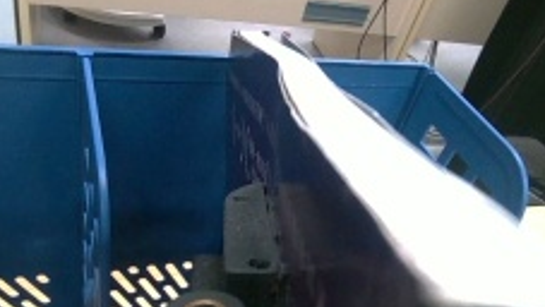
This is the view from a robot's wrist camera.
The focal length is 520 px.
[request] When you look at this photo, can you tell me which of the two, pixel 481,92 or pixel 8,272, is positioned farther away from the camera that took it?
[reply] Pixel 481,92
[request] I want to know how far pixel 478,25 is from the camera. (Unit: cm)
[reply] 186.0 cm
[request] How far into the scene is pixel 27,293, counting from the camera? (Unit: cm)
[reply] 27.4 cm
